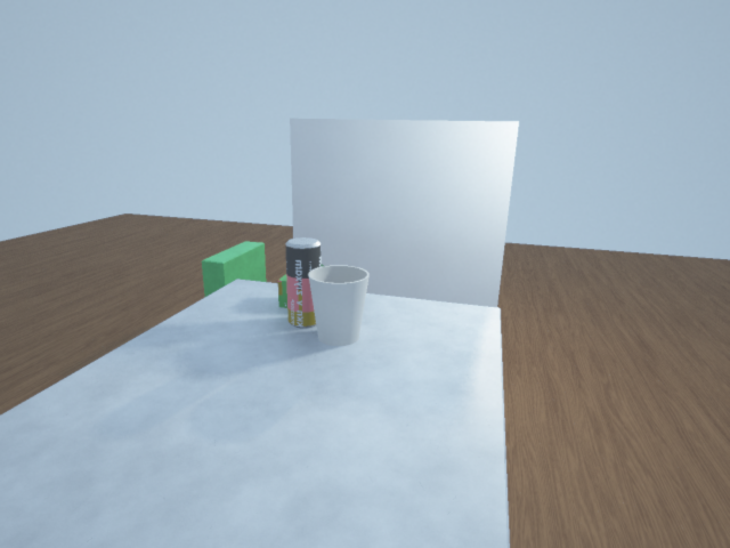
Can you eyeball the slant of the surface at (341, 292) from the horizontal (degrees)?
82 deg

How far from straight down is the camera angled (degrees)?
72 deg

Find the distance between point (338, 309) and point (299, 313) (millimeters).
95 mm

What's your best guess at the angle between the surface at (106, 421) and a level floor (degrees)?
0 deg

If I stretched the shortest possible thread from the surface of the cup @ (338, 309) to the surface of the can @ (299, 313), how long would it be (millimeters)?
7 mm

